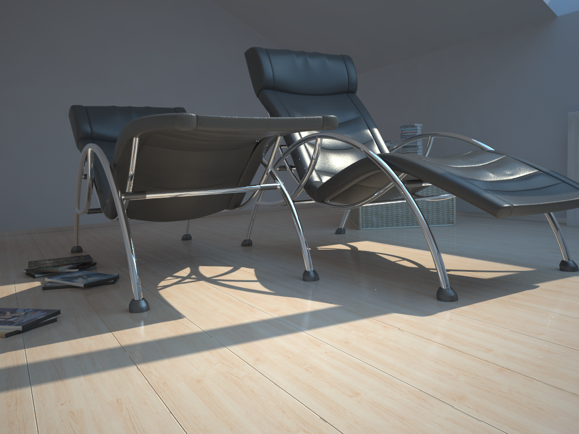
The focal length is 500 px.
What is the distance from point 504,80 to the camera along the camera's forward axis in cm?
404

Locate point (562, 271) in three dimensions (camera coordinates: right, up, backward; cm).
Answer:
(120, -24, -220)

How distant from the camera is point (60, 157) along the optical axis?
15.3 ft

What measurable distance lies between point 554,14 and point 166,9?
353 cm

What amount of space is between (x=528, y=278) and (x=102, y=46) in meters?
4.31

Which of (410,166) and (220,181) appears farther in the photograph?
(220,181)

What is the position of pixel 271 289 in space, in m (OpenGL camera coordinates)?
(-0.08, -0.30, -2.11)

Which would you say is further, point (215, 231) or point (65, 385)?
point (215, 231)

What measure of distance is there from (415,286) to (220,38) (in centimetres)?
419

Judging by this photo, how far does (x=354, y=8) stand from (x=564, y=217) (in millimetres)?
2476

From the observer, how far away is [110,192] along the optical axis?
7.59 feet

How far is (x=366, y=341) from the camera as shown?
144 centimetres

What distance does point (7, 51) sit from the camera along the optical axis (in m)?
4.40

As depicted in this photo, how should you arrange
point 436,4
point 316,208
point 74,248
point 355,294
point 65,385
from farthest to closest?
point 316,208, point 436,4, point 74,248, point 355,294, point 65,385

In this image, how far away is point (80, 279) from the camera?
2.34m

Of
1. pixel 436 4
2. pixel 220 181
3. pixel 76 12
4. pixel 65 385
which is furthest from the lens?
pixel 76 12

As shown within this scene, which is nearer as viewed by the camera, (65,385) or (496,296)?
(65,385)

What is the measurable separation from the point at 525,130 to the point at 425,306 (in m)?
2.73

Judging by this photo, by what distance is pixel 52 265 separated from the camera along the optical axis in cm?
261

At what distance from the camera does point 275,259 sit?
2780 millimetres

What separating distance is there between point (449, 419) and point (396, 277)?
4.12 ft

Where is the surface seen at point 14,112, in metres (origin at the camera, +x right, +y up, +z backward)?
(-2.45, 0.93, -4.46)

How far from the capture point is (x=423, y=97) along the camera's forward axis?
4.81 m
